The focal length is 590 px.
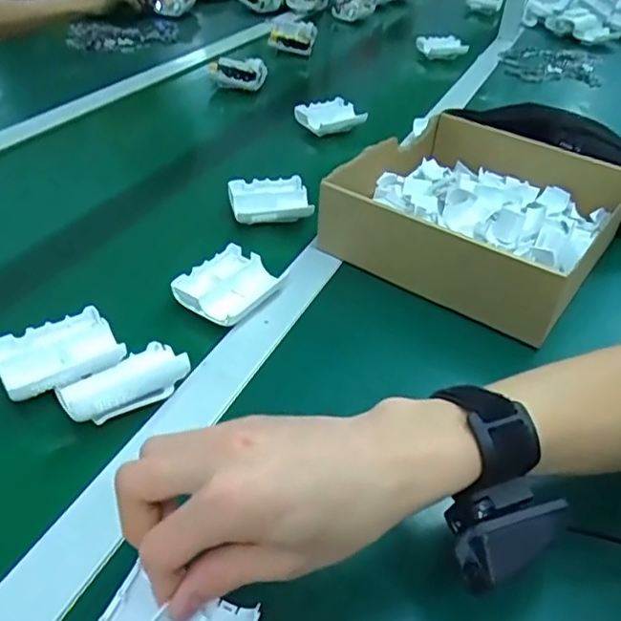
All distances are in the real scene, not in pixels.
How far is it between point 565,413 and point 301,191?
389 mm

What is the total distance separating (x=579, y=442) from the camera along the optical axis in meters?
0.316

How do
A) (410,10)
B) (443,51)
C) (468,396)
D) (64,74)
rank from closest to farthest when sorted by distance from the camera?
(468,396) → (64,74) → (443,51) → (410,10)

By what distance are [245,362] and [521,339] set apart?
0.224m

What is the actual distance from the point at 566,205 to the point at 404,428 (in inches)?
16.29

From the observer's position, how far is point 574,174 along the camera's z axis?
24.71 inches

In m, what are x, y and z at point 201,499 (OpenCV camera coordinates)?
(-0.047, 0.081, 0.254)

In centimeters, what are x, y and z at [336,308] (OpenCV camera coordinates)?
(2.6, -0.2, 57.9)

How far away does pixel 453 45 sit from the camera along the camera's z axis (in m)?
1.047

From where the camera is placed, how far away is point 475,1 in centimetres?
131.4

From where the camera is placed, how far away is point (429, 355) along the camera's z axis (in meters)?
0.536

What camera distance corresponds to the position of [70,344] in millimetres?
433

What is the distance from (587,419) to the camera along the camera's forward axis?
12.36 inches

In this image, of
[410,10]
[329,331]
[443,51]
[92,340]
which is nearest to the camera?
[92,340]

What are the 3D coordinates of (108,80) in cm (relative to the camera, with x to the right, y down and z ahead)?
(-32.5, -36.9, 95.3)

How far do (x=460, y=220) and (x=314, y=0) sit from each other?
886mm

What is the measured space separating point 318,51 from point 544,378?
45.44 inches

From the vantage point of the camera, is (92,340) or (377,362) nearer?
(92,340)

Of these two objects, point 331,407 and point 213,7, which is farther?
point 213,7

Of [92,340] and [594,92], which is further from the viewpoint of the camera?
[594,92]

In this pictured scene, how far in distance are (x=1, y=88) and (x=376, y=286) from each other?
0.643 metres

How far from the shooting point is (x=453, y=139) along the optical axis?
0.683 metres

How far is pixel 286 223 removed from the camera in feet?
2.003
